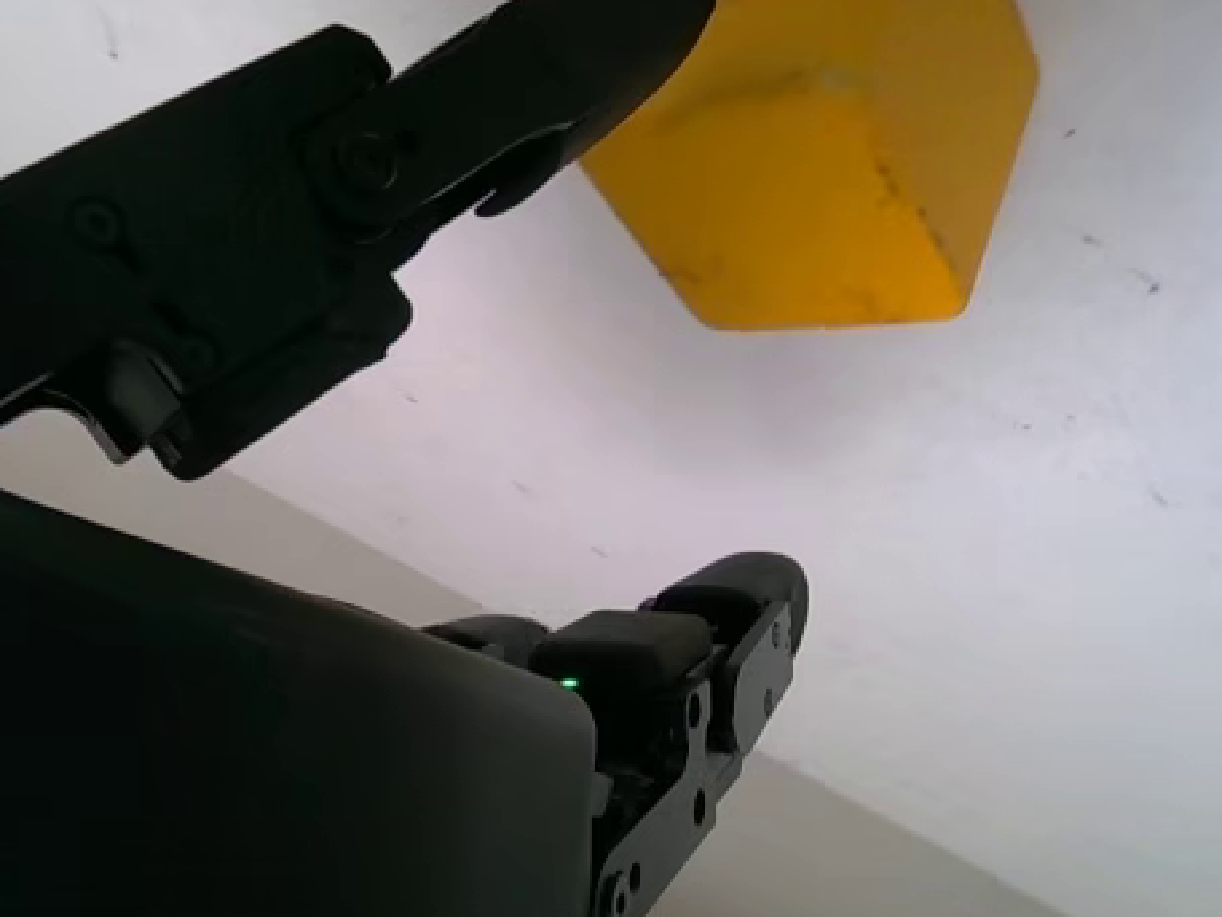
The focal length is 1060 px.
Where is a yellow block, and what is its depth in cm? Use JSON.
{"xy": [813, 178], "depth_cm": 14.0}
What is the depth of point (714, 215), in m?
0.156
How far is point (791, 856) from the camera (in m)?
0.726
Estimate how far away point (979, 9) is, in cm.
15.2
